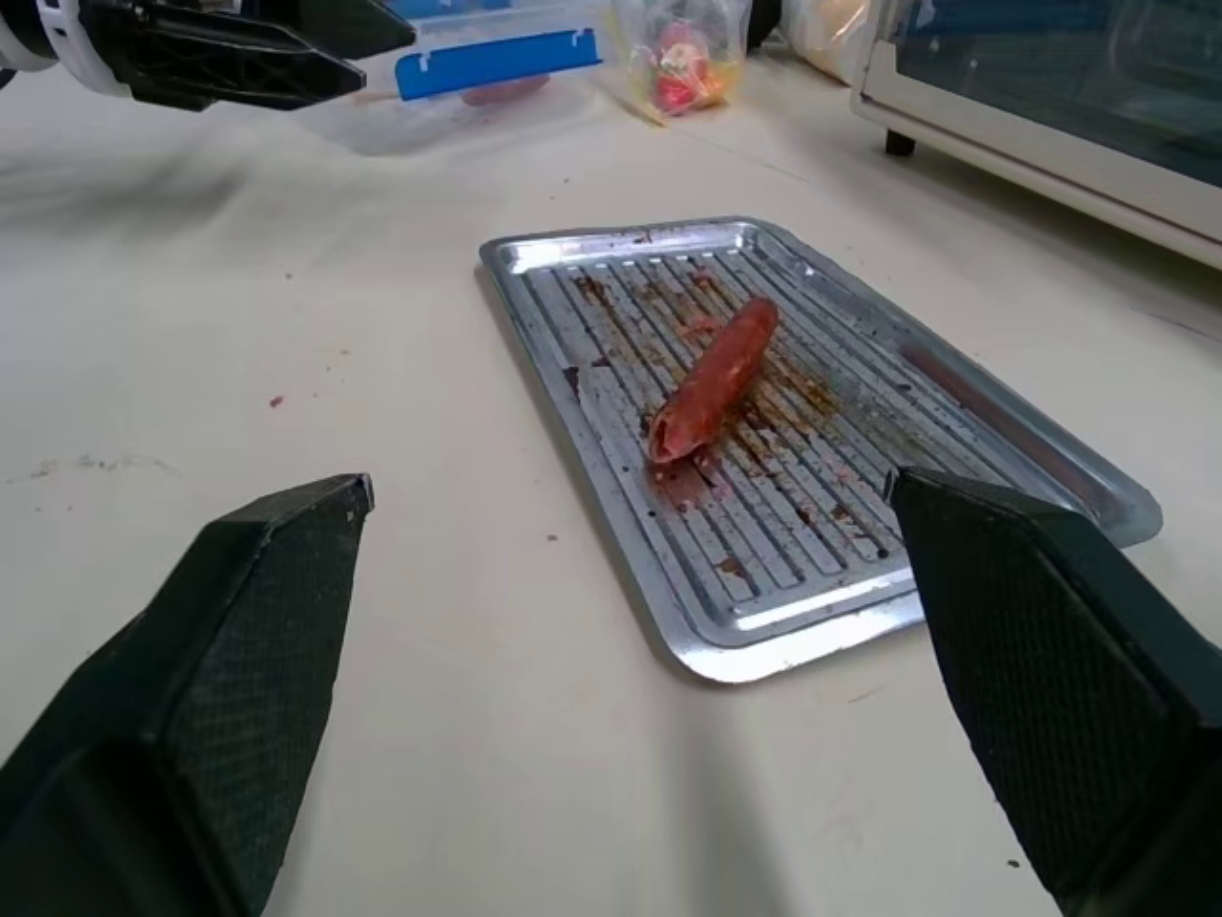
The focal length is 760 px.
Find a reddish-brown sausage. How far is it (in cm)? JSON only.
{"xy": [684, 425], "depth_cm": 22.1}
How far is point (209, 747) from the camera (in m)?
0.06
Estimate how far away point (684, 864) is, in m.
0.14
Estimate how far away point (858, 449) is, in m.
0.23
